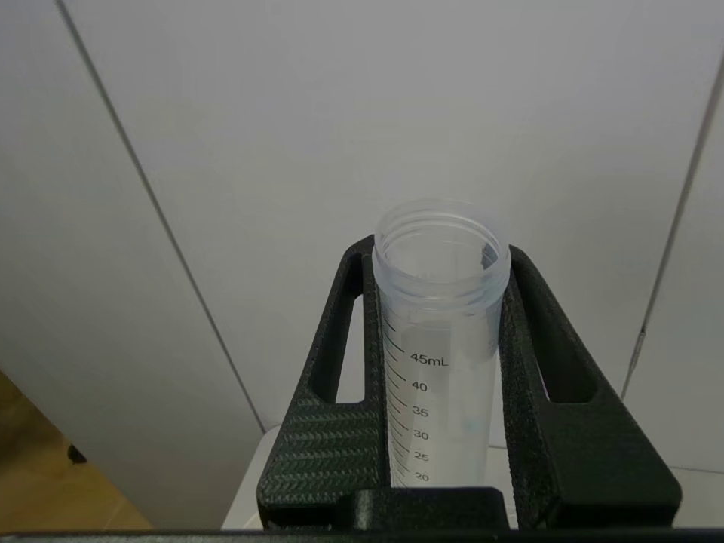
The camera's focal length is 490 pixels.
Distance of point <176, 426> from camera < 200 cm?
Yes.
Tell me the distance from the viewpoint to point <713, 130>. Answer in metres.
Around 0.266 m.
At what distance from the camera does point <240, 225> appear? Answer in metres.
The depth is 0.418 m.
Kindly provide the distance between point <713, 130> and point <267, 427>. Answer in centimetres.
I'd say 56.3 cm.
